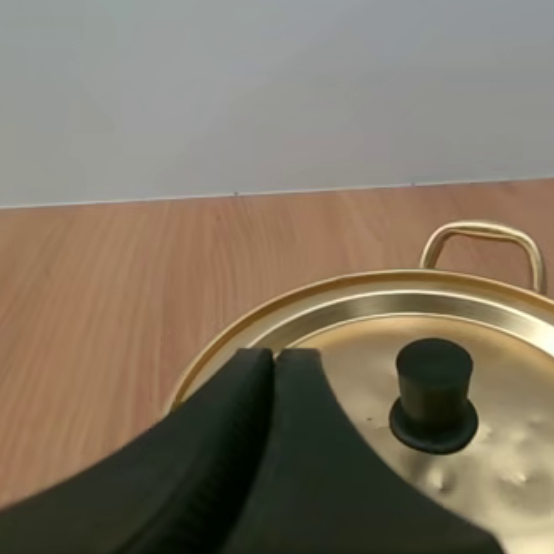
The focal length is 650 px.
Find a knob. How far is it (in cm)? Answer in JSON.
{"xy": [436, 395], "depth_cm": 18.4}
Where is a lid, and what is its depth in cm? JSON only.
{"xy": [553, 464], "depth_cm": 19.2}
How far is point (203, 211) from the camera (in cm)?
47.9
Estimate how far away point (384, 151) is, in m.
0.50
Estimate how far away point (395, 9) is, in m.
0.45
